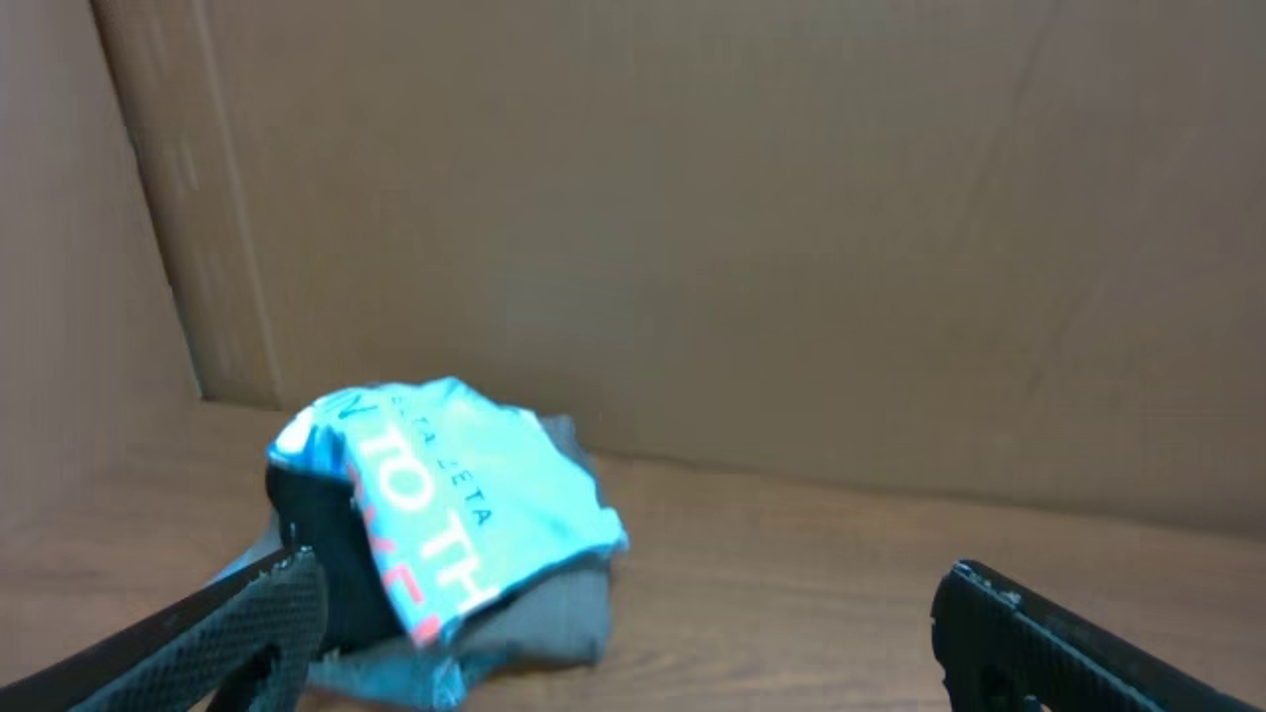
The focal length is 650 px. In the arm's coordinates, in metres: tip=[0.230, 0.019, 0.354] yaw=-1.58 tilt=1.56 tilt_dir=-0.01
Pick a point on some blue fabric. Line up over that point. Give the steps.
Blue fabric: pixel (481, 511)
Where the gripper would land: below the picture
Gap right in the picture ≈ -0.083 m
Gap up in the picture ≈ 0.288 m
Picture right, in the arm's axes = (cos(yaw), sin(yaw)) = (cos(-1.58), sin(-1.58)) = (-0.009, -1.000)
Picture up, in the arm's axes = (-sin(yaw), cos(yaw)) = (1.000, -0.009)
Move = gap right * picture right + gap up * picture up = -0.083 * (-0.009, -1.000) + 0.288 * (1.000, -0.009) = (0.289, 0.080) m
Goal = tip + move = (0.230, 0.019) + (0.289, 0.080) = (0.519, 0.099) m
Distance to move = sqrt(0.289^2 + 0.080^2) = 0.300 m
Lined up before the move (within 0.02 m)? 0.300 >= 0.02, so no
